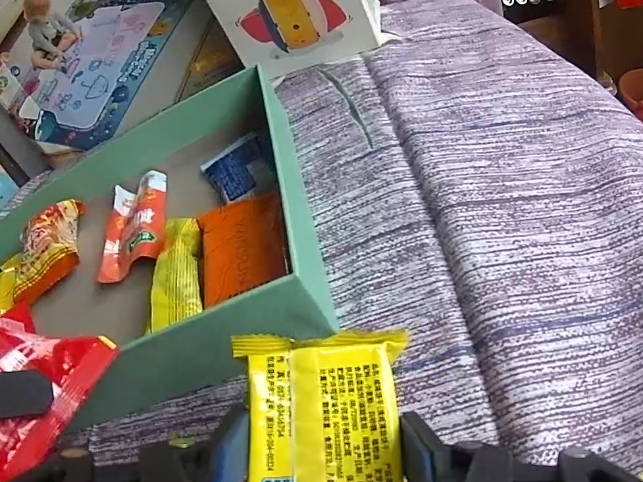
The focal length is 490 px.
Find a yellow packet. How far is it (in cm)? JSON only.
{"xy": [176, 277], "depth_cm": 28.6}
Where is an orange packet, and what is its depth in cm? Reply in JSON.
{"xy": [245, 254], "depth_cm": 28.5}
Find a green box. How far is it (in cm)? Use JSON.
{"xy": [183, 358], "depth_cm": 24.8}
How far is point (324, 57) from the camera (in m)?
0.439
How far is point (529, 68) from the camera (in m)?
0.351
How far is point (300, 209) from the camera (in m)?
0.282
